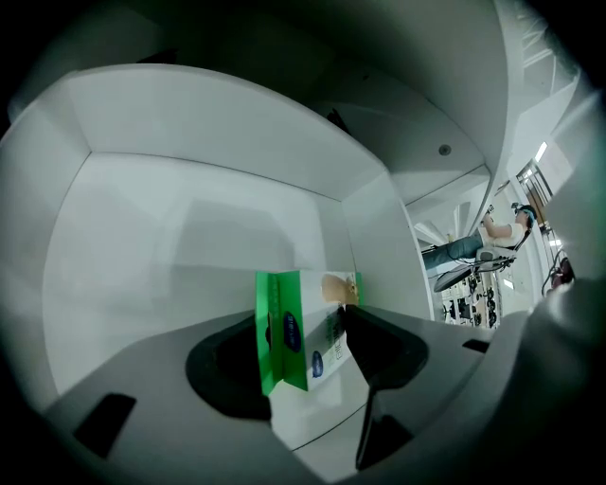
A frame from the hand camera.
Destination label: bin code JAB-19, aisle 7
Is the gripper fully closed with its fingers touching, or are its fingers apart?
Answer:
The gripper is open, with its fingers apart on either side of an item.
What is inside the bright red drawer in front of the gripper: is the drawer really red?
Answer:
No, the drawer is white.
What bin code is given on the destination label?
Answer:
JAB-19
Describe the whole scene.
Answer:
A gripper with dark fingertips reaches into a white, box-like drawer, with a printed carton between its fingers. At the right, a person is visible in a bright room with shelves of dark items behind.
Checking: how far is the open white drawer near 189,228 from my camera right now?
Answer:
91 millimetres.
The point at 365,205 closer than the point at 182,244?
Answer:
No.
